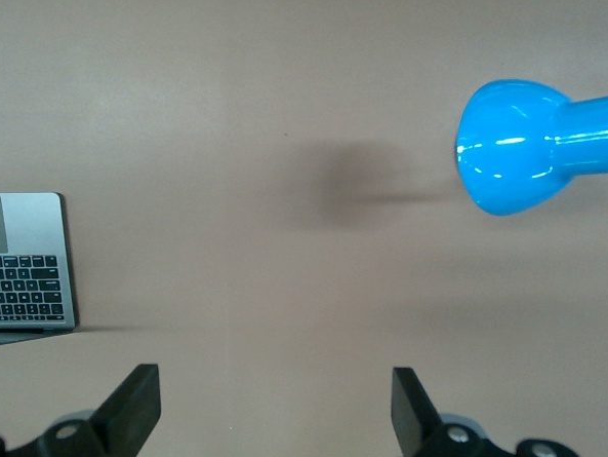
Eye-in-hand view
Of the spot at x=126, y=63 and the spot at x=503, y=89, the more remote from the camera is the spot at x=126, y=63.
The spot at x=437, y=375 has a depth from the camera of 612 millimeters.
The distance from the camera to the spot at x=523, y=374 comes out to 610 millimeters.
